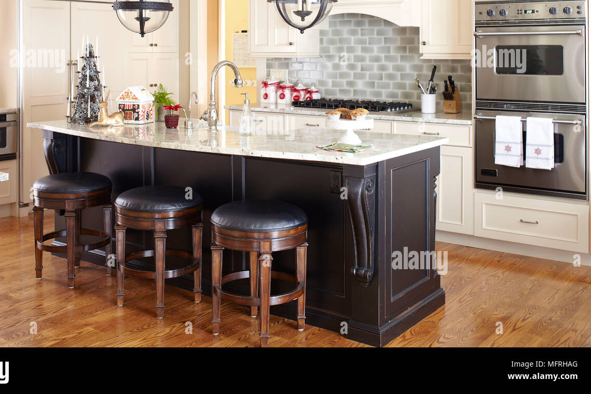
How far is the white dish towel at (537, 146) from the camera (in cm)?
439.8
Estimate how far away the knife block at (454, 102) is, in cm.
521.5
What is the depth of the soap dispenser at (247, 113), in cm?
379.3
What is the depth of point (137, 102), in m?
4.402
